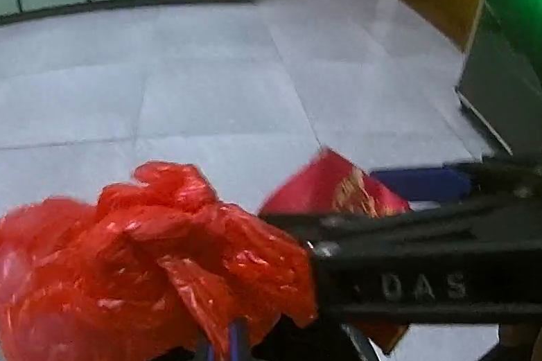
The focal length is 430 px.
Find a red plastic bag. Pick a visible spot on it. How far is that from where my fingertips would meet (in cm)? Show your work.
Where the fingertips would meet: at (220, 340), depth ≈ 13.1 cm
Red plastic bag: at (89, 292), depth ≈ 11.2 cm
Forward = object depth - fingertip depth = 11.2 - 13.1 = -1.9 cm
Right of the fingertips ≈ -3.6 cm
Down from the fingertips ≈ -1.7 cm
Total distance = √(forward² + right² + down²) = √((-1.9)² + (-3.6)² + (-1.7)²) = 4.4 cm
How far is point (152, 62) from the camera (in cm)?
146.2
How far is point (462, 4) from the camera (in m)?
1.90
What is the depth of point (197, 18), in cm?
181.2
